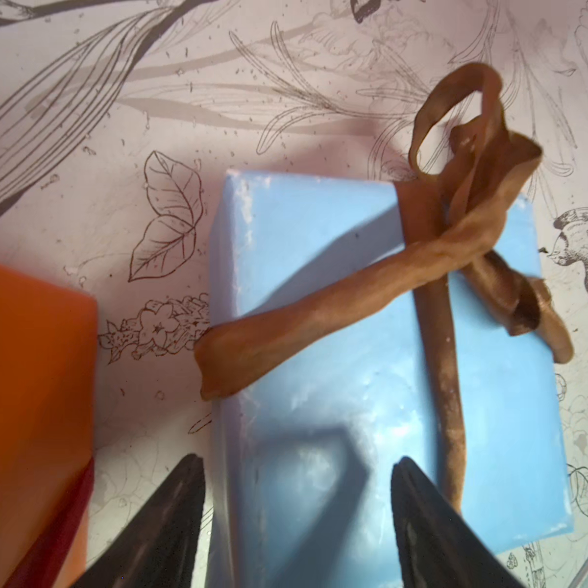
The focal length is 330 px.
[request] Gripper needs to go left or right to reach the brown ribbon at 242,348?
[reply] left
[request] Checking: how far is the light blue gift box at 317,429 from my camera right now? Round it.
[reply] 4 in
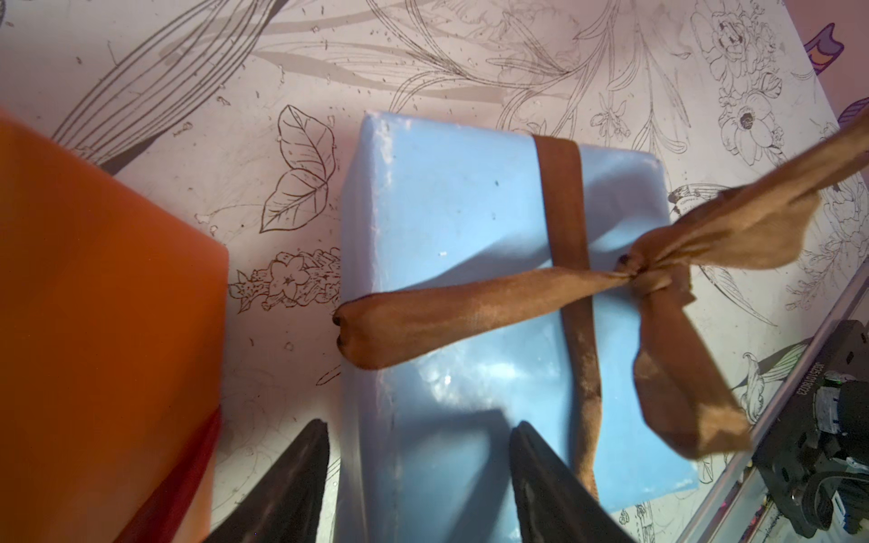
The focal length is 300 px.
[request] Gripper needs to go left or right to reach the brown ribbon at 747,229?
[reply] right
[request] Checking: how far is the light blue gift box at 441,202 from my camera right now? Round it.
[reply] 4 in
